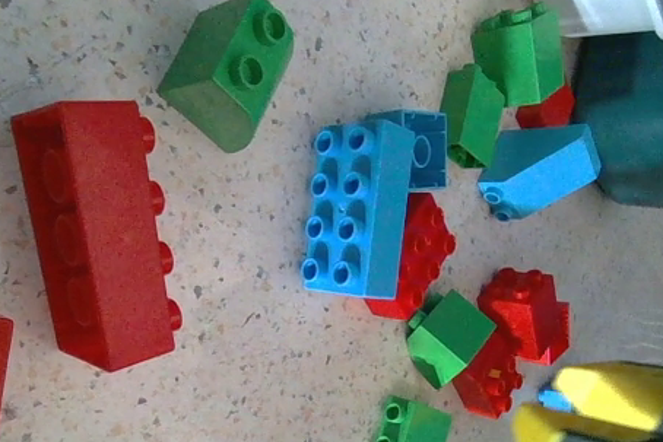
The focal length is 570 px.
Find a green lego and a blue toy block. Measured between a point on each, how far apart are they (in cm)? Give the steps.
Green lego: pixel (221, 80), depth ≈ 15.3 cm
Blue toy block: pixel (539, 165), depth ≈ 29.2 cm
Offset across the image ≈ 14.3 cm
Depth offset = 29.2 - 15.3 = 13.9 cm
Distance = √(offset across the image² + depth offset²) = √(14.3² + 13.9²) = 19.9 cm
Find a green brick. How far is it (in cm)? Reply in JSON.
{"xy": [414, 435], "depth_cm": 26.8}
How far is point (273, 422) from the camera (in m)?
0.223
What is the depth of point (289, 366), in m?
0.225
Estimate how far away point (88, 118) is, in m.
0.126
